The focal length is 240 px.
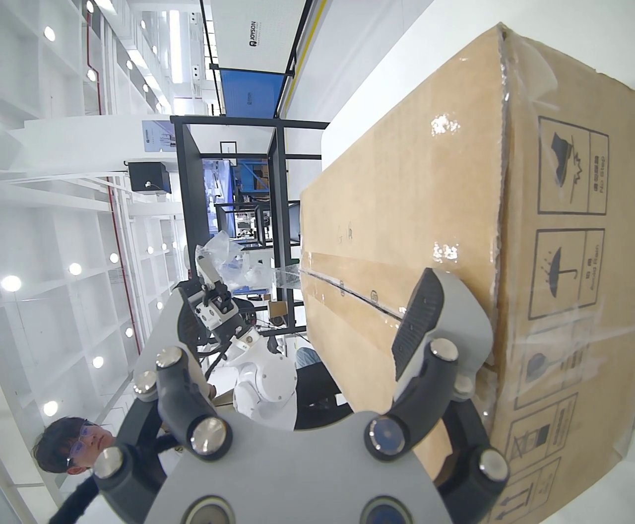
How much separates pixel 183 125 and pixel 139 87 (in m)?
5.07

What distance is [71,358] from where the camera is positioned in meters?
3.24

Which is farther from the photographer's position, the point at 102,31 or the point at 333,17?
the point at 102,31

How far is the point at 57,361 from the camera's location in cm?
304.7

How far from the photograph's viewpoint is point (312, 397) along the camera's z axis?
0.95m

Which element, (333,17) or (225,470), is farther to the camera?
(333,17)

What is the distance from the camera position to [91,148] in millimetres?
2836

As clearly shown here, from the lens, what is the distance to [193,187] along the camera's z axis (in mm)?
845

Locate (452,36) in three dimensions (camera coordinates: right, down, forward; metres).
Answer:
(0.167, -0.273, 0.253)

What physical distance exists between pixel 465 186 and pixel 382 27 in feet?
6.39

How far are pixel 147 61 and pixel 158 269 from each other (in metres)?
3.97

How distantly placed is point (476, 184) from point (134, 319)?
5620mm

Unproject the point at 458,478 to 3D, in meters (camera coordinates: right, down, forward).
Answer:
(0.039, 0.056, 0.061)

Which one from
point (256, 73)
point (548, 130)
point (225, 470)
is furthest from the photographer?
point (256, 73)

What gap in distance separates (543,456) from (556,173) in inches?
4.96

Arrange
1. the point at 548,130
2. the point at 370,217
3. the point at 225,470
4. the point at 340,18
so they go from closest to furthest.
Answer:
the point at 225,470 → the point at 548,130 → the point at 370,217 → the point at 340,18

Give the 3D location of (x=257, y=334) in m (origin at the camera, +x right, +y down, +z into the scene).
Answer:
(-0.095, 0.121, 0.427)

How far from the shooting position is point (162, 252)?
5228 mm

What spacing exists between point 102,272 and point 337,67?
473.6 cm

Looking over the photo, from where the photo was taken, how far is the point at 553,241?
0.08 meters

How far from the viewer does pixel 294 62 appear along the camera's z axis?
9.721 ft

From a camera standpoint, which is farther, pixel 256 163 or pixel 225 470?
pixel 256 163

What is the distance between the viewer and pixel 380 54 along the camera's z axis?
139.4 centimetres
